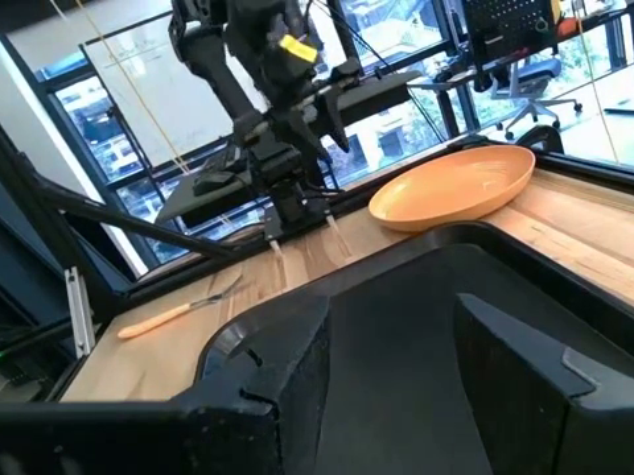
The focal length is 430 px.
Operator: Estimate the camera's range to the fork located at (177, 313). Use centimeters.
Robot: 66.5 cm, roughly.
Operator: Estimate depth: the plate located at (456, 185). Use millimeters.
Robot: About 676 mm.
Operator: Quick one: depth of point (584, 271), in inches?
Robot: That's 14.5 in.
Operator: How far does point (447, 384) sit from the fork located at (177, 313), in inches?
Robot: Roughly 18.2 in.
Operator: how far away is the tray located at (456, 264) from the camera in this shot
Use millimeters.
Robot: It's about 469 mm away.
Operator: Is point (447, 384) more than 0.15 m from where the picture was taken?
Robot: yep
